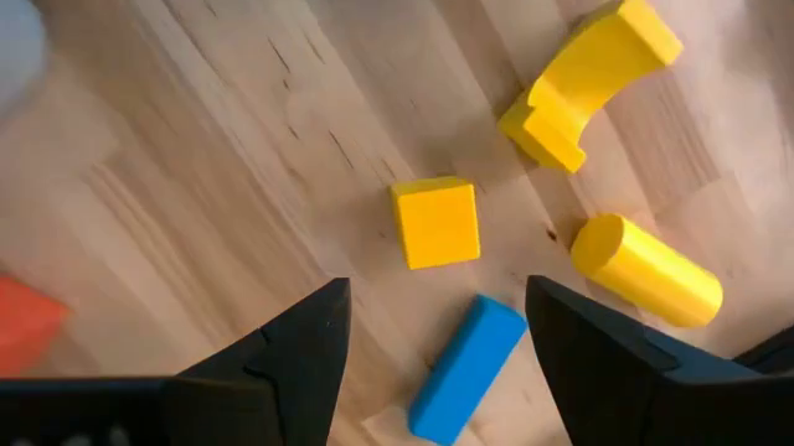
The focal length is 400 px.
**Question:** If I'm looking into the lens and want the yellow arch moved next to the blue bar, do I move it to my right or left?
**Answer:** Right

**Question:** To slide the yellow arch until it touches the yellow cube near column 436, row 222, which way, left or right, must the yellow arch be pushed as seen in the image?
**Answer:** Left

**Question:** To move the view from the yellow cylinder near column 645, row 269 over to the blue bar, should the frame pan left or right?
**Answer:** Left

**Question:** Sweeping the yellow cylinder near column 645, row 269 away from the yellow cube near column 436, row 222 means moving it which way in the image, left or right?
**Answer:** Right

